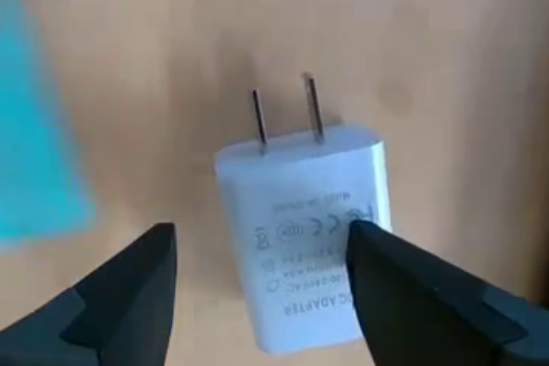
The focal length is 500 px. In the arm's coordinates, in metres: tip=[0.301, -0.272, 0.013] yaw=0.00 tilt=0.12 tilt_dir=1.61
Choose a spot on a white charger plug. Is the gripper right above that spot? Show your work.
White charger plug: pixel (308, 243)
Going straight down, the gripper lands at: (266, 245)
Error right in the picture ≈ 0.008 m
Error up in the picture ≈ 0.001 m
Picture right, in the arm's axes = (cos(yaw), sin(yaw)) = (cos(0.00), sin(0.00)) = (1.000, 0.000)
Picture up, in the arm's axes = (-sin(yaw), cos(yaw)) = (0.000, 1.000)
Move = error right × picture right + error up × picture up = 0.008 × (1.000, 0.000) + 0.001 × (0.000, 1.000) = (0.008, 0.001) m
Target = tip + move = (0.301, -0.272) + (0.008, 0.001) = (0.309, -0.271) m
Length of the move = √(0.008² + 0.001²) = 0.008 m
Lined up (within 0.02 m)? 0.008 < 0.02, so yes
